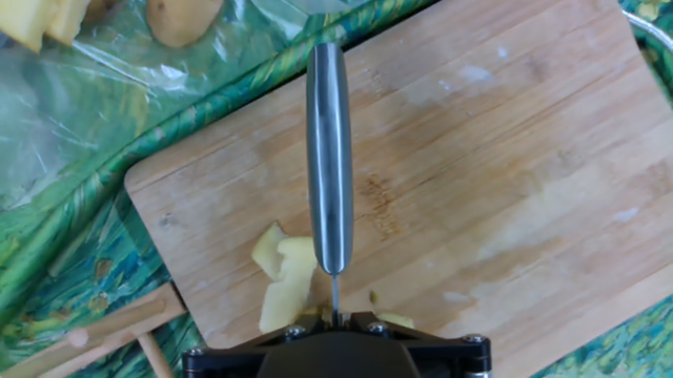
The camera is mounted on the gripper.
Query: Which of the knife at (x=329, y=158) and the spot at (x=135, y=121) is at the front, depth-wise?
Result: the knife at (x=329, y=158)
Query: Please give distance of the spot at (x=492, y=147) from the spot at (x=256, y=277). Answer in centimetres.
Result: 16.8 centimetres
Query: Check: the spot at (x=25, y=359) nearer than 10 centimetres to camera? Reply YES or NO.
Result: NO
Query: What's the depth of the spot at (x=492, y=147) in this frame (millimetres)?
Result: 298 millimetres
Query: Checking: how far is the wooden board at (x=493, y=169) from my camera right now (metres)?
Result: 0.297 metres
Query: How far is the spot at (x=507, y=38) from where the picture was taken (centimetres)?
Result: 30.1 centimetres
